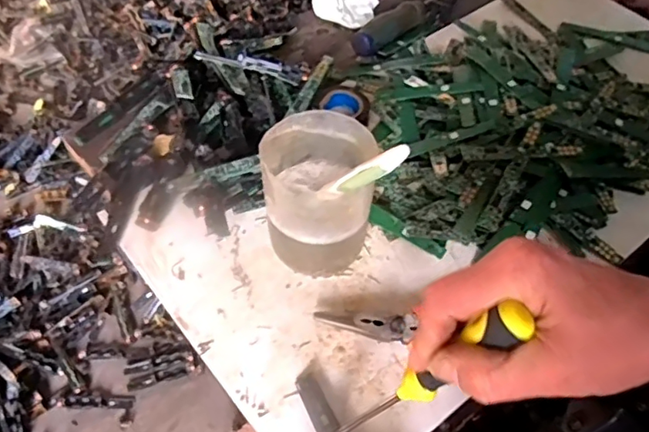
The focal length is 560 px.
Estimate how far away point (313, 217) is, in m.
0.353
